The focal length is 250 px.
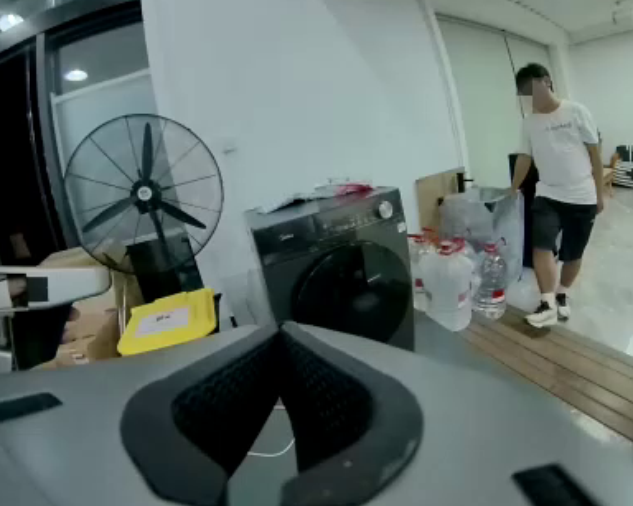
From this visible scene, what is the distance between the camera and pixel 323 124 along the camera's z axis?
4.797ft

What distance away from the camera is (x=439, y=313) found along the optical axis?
1.437 metres

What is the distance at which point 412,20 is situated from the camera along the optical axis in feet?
4.929

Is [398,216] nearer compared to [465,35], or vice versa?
[398,216]

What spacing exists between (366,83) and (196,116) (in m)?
1.187

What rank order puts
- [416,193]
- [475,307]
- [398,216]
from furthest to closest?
[416,193] > [475,307] > [398,216]

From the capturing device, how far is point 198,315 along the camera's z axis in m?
0.890

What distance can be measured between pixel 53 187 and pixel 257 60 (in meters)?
1.662

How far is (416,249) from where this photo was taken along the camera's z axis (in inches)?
61.28

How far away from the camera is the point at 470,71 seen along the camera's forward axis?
6.587ft

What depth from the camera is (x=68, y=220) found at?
1.211m

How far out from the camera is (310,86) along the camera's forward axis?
1.363 metres

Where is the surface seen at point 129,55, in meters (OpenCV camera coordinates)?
(-1.318, -1.366, 1.101)

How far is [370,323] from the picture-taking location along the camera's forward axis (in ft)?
3.336

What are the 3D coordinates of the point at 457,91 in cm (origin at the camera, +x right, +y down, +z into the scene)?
(143.2, -148.0, 196.9)

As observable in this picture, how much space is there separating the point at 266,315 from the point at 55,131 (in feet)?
6.324

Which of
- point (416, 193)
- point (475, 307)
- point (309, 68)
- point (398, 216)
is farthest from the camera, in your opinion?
point (416, 193)

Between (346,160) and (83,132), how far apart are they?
1.887 m

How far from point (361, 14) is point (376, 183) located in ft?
4.323

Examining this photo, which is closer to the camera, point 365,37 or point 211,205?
point 211,205

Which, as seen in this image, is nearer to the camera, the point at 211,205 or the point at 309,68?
the point at 211,205

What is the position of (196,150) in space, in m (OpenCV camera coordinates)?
(-0.584, -0.490, 1.055)

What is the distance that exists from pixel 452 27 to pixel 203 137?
9.035 feet
